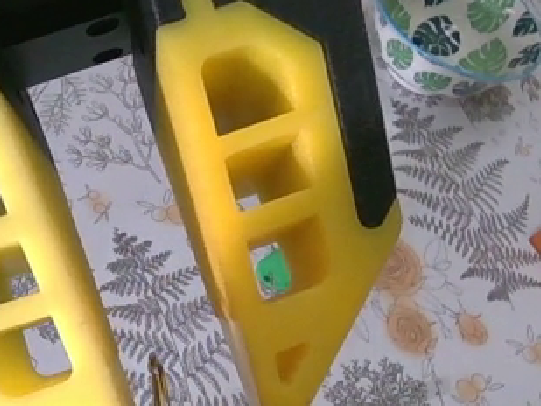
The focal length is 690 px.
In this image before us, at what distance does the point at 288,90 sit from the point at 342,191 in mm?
16

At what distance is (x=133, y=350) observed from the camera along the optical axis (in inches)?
13.07

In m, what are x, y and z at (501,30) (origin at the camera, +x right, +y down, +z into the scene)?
(0.163, -0.123, 0.521)

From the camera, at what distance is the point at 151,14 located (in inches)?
3.39

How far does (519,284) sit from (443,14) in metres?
0.215

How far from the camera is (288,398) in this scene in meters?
0.099

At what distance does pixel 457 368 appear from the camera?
1.282ft

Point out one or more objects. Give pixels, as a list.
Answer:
- keyring [160,401]

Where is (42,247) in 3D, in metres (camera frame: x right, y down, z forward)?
(-0.030, 0.006, 0.086)

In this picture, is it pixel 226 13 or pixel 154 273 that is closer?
pixel 226 13

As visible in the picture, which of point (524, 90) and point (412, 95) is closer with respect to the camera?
point (412, 95)

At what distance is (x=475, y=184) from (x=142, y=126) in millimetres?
224

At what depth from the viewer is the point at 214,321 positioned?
1.168ft

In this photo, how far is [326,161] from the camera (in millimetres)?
95

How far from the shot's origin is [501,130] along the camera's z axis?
518mm

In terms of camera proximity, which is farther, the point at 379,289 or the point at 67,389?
the point at 379,289

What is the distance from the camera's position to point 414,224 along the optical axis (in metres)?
0.439

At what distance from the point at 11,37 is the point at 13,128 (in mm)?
39
